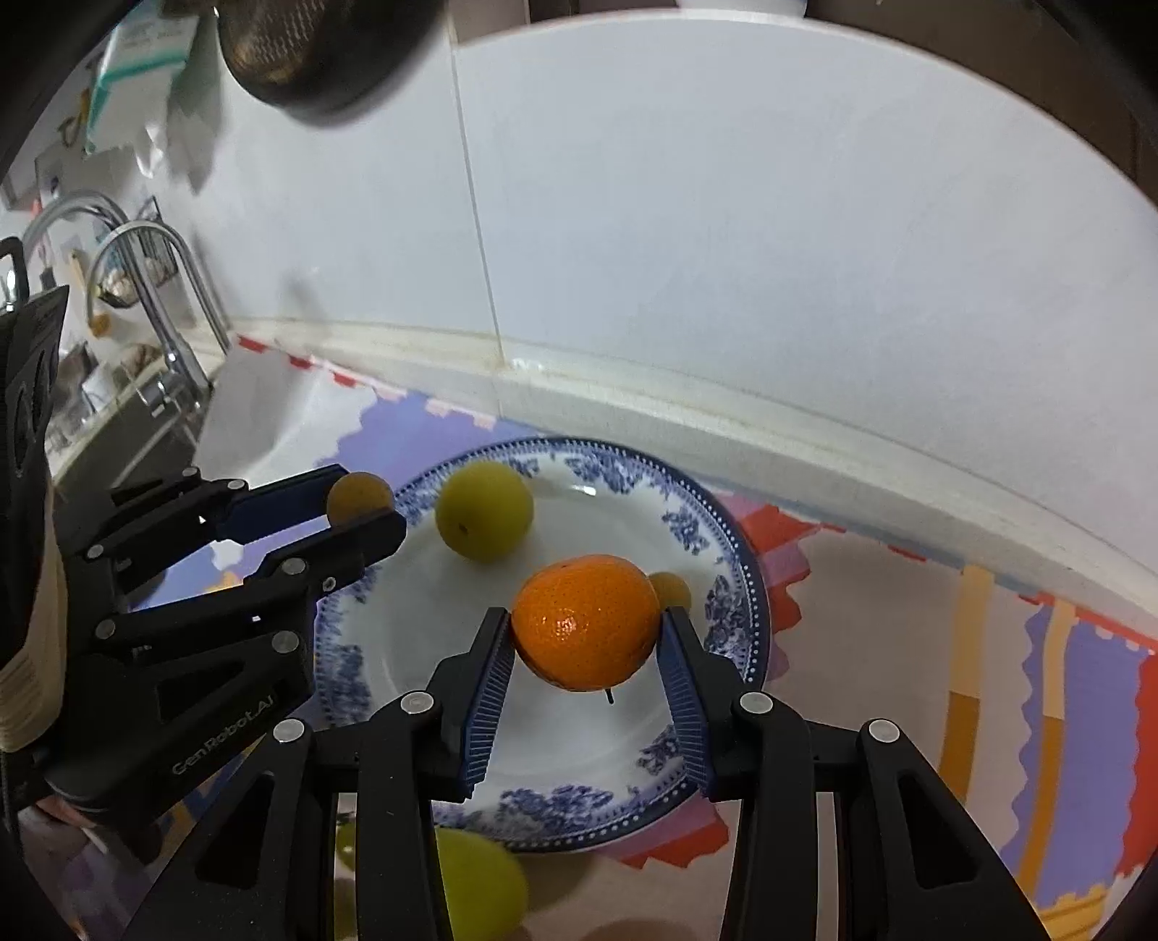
I'm about to grab the yellow-green fruit at (484, 511). How wide is it? 0.046 m
is the small orange at (585, 619) over 0.07 m wide no
Between the blue-patterned white plate at (580, 772) and the yellow-green fruit at (484, 511), how far is it? 0.122 m
